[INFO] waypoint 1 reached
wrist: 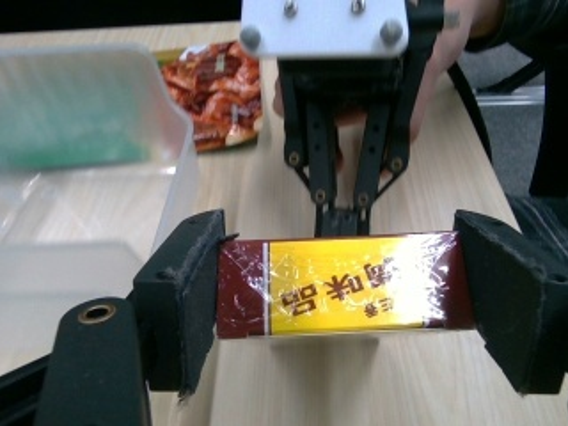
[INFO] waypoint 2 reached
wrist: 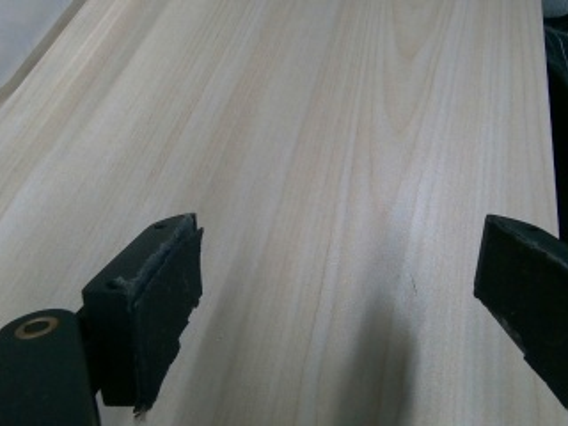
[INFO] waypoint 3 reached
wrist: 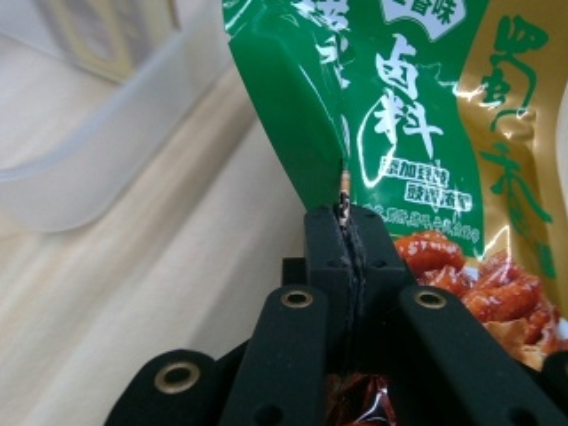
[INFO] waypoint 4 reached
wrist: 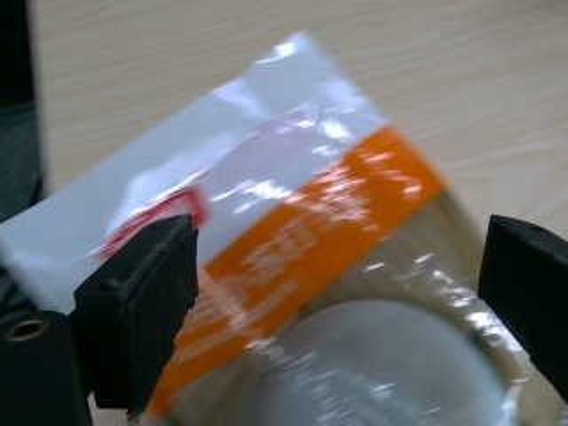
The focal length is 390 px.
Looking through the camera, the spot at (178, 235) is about 8.3 centimetres away.
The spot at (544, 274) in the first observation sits 6.4 centimetres from the camera.
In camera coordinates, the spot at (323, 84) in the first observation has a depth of 16.8 centimetres.
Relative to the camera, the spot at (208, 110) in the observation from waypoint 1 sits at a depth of 32.2 centimetres.
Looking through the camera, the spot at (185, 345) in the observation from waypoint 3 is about 14.0 centimetres away.
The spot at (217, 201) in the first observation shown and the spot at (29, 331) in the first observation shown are 12.4 centimetres apart.
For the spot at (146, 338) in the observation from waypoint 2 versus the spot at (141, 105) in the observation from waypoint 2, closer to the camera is the spot at (146, 338) in the observation from waypoint 2.
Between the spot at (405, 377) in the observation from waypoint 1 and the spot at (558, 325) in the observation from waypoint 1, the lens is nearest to the spot at (558, 325) in the observation from waypoint 1.
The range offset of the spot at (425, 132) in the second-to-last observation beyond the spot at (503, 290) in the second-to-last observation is 2.2 centimetres.
